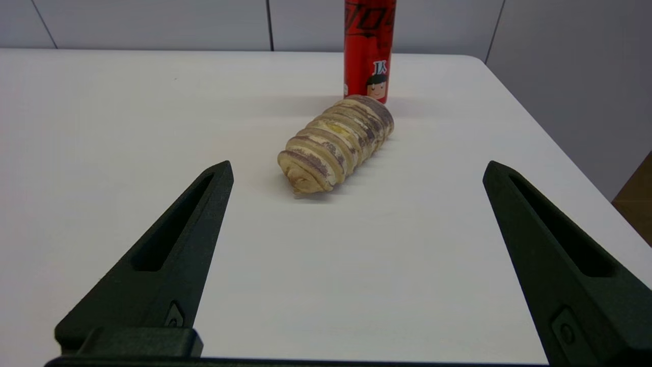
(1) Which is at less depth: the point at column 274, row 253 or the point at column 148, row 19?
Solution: The point at column 274, row 253
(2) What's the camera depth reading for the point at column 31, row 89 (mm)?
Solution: 514 millimetres
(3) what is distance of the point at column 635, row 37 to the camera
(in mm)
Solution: 568 millimetres
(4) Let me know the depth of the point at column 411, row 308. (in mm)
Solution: 244 millimetres
